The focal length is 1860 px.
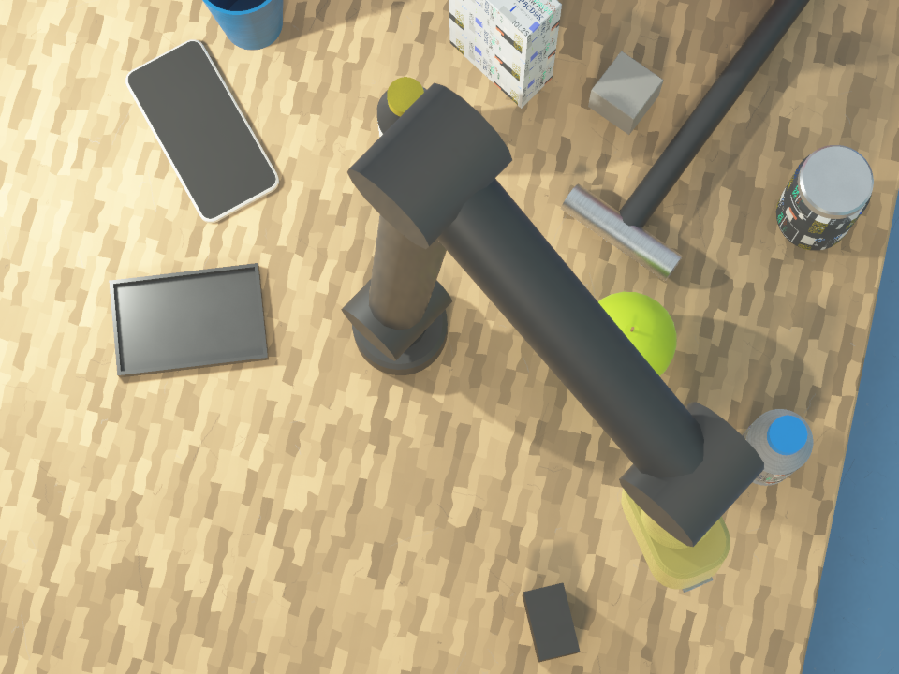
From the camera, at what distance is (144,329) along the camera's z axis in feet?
5.26

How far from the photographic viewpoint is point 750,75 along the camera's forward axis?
1628 mm

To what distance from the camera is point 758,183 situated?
1629 millimetres

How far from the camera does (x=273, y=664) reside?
1.55 metres

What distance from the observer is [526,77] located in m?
1.57

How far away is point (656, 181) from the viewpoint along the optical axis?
1.60 metres

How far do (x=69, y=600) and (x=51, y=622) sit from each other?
2.3 cm

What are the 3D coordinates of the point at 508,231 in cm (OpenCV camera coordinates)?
(3.2, -5.8, 102.5)

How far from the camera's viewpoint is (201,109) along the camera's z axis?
1639mm

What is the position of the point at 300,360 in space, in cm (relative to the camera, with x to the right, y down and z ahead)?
(-12.8, 2.1, 160.0)

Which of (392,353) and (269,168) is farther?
(269,168)

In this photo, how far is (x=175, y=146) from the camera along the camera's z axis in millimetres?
1632

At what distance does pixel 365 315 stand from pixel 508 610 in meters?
0.28

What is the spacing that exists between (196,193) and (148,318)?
118 millimetres

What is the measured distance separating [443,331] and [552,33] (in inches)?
10.42

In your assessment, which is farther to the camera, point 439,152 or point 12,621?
point 12,621

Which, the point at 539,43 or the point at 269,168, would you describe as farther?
the point at 269,168

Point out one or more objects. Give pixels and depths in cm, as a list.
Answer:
- tray (188, 320): 160.5 cm
- cube (625, 93): 160.0 cm
